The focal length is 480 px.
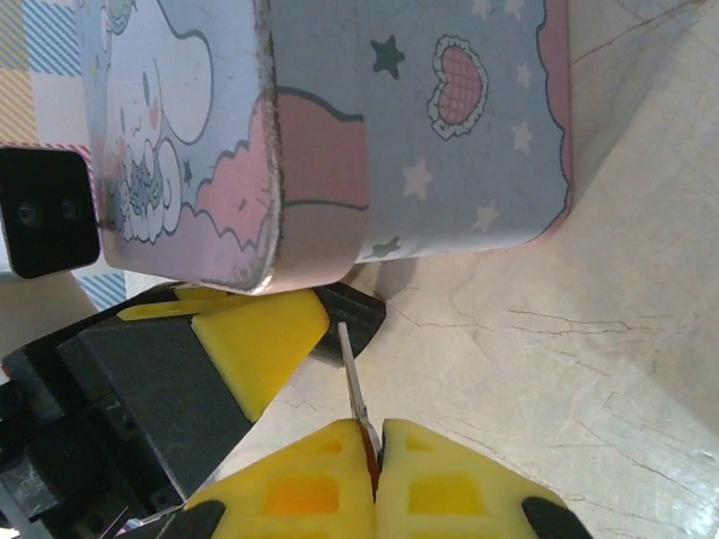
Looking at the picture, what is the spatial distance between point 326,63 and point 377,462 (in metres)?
0.059

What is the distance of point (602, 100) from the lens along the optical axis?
0.099 m

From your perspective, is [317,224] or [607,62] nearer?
[317,224]

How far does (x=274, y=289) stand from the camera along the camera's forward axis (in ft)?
0.228

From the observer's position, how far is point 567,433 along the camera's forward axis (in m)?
0.114

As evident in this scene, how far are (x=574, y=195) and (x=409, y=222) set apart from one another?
0.051 metres

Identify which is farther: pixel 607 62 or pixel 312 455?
pixel 607 62

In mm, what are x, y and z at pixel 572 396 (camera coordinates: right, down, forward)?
(50, 30, 112)

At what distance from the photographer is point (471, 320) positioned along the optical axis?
0.443 ft

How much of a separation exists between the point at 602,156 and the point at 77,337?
14.6 cm

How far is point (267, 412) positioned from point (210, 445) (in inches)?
5.14

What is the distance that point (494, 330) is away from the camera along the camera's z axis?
0.129 meters

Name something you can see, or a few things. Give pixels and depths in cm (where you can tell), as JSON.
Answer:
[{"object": "light blue cartoon tin", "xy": [405, 110], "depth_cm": 7.3}, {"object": "key", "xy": [353, 375]}]

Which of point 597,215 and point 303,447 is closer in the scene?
point 303,447

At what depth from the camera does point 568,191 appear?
0.104 meters

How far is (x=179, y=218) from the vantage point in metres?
0.093

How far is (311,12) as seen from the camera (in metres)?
0.060

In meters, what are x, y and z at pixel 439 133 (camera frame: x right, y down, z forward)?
(0.013, -0.022, 0.077)
